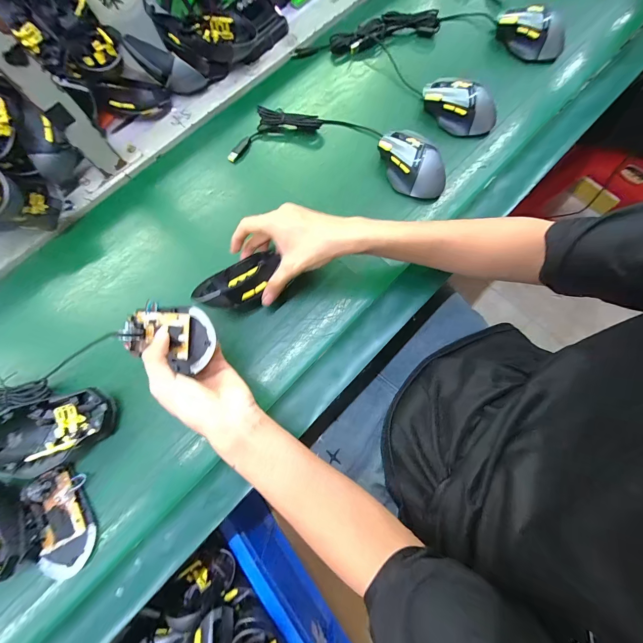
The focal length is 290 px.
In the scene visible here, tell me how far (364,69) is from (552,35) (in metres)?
0.310

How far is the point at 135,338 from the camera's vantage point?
0.957 ft

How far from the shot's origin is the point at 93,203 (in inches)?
17.12

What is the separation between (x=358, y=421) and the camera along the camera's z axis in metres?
0.451

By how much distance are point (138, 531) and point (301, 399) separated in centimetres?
23.4

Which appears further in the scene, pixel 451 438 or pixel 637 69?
pixel 637 69

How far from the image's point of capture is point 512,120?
1.488ft

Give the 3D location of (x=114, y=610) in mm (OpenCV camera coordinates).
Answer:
(-217, 303, 304)

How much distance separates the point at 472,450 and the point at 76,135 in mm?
611

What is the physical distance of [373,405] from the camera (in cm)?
45.2

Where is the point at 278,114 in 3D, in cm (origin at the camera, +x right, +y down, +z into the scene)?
(-6.7, -31.9, 44.7)

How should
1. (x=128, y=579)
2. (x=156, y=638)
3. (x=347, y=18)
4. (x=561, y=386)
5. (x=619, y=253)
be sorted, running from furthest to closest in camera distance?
(x=347, y=18) → (x=156, y=638) → (x=128, y=579) → (x=561, y=386) → (x=619, y=253)

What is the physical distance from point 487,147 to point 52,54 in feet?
2.092

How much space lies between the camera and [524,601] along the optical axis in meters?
0.214

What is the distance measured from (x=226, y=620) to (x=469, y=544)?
39.4cm

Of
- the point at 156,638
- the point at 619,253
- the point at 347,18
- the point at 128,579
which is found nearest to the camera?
the point at 619,253

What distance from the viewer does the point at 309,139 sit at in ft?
1.496

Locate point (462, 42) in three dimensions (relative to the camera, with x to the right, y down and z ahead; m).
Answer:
(0.245, -0.486, 0.505)

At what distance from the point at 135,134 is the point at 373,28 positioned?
426 millimetres

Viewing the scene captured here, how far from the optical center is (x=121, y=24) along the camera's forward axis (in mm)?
412

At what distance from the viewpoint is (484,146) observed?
1.475ft

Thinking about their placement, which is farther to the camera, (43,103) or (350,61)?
(350,61)
